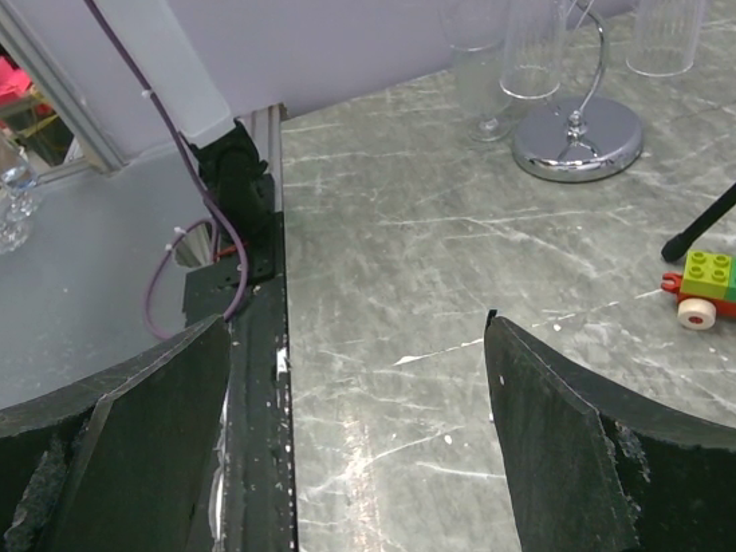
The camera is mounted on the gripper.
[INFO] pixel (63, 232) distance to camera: 796 mm.
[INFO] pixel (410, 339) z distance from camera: 510 mm.
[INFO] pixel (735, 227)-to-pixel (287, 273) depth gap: 120 mm.
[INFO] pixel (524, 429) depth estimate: 109 mm.
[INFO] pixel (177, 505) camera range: 112 mm.
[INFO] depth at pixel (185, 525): 118 mm.
